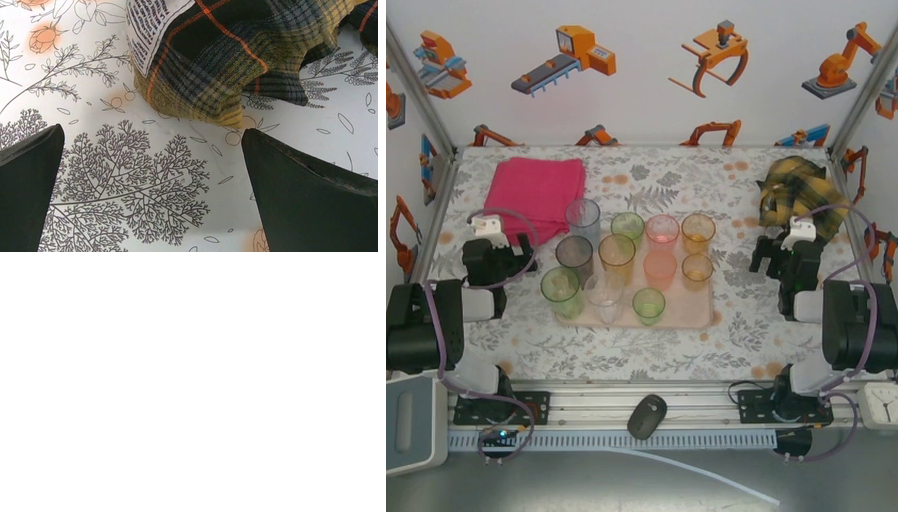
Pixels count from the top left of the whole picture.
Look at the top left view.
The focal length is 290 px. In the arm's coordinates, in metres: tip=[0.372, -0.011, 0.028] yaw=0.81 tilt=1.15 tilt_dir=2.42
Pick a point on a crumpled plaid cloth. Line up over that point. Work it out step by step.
Crumpled plaid cloth: pixel (248, 12)
Going straight down, the gripper lands at: (155, 139)
Offset right in the image ≈ 0.043 m
Offset up in the image ≈ 0.041 m
Image right, in the arm's axes = (cos(yaw), sin(yaw)) = (cos(0.81), sin(0.81)) = (0.689, 0.724)
Image up, in the arm's axes = (-sin(yaw), cos(yaw)) = (-0.724, 0.689)
Move = offset right × image right + offset up × image up = 0.043 × (0.689, 0.724) + 0.041 × (-0.724, 0.689) = (0.000, 0.059) m
Goal = tip + move = (0.372, -0.011) + (0.000, 0.059) = (0.372, 0.048) m
Distance to move = √(0.000² + 0.059²) = 0.059 m
Already lined up (within 0.02 m)? 0.059 ≥ 0.02, so no
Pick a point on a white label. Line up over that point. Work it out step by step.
White label: pixel (151, 15)
Going straight down, the gripper lands at: (155, 139)
Offset right in the image ≈ 0.003 m
Offset up in the image ≈ 0.047 m
Image right, in the arm's axes = (cos(yaw), sin(yaw)) = (cos(0.81), sin(0.81)) = (0.689, 0.724)
Image up, in the arm's axes = (-sin(yaw), cos(yaw)) = (-0.724, 0.689)
Move = offset right × image right + offset up × image up = 0.003 × (0.689, 0.724) + 0.047 × (-0.724, 0.689) = (-0.032, 0.035) m
Goal = tip + move = (0.372, -0.011) + (-0.032, 0.035) = (0.340, 0.024) m
Distance to move = √((-0.032)² + 0.035²) = 0.047 m
Already lined up (within 0.02 m)? 0.047 ≥ 0.02, so no
